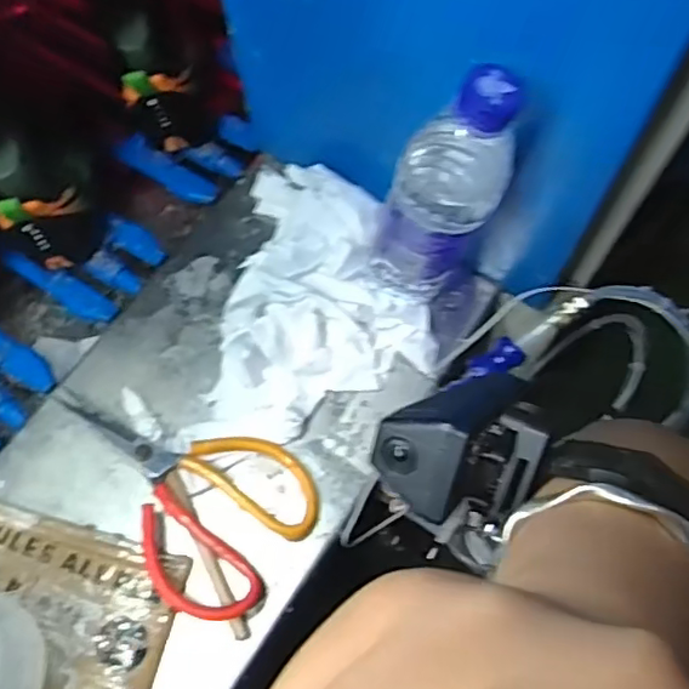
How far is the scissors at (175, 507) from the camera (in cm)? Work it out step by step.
Edges: (52, 399), (302, 465)
Actual size across the view ≈ 18.3 cm
Apparent size = √((302 − 52)² + (465 − 399)²) = 259 px
Focal length ≈ 700 px
Distance from the camera = focal length × actual size ÷ apparent size = 700 × 18.3 ÷ 259 = 49.5 cm
